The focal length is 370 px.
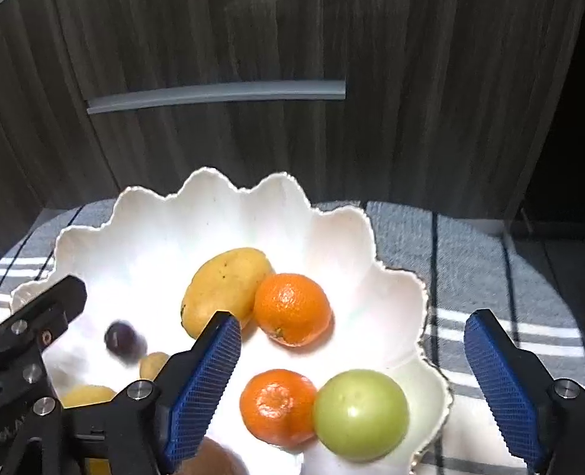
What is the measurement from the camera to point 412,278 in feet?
0.613

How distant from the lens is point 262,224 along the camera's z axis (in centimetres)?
26.4

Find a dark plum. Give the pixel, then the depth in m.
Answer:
[120, 337], 0.237 m

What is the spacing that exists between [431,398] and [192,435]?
0.117 meters

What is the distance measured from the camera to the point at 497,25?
0.463 metres

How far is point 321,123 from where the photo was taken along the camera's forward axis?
677 millimetres

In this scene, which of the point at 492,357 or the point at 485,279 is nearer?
the point at 492,357

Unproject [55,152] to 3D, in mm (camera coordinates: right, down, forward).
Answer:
(-656, -213, 823)

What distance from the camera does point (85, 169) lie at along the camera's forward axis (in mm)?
858

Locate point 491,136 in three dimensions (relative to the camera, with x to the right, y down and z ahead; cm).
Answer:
(39.4, -20.2, 63.2)

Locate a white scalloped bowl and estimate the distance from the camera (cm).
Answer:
(157, 224), 27.0 cm

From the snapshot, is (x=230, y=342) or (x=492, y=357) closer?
(x=492, y=357)

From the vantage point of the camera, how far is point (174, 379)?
0.082 metres

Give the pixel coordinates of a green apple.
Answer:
(362, 414)

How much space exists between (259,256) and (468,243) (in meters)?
0.174

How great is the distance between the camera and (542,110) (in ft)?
1.829

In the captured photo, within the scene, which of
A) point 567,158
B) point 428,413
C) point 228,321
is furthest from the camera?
point 567,158

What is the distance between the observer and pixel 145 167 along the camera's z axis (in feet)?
2.697

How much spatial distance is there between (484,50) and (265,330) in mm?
582

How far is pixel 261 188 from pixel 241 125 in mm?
487
